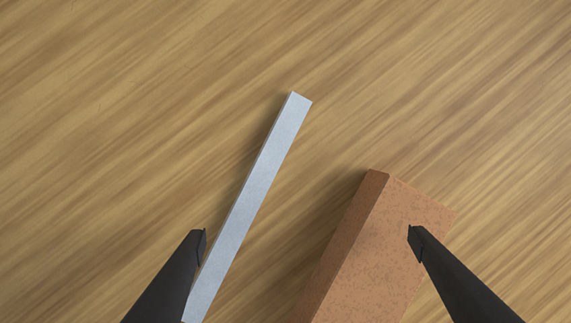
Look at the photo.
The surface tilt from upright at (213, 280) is 90 deg.
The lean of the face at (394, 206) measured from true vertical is 90 deg.
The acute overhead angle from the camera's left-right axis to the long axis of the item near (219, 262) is 63 deg.
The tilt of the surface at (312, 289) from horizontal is 90 deg.
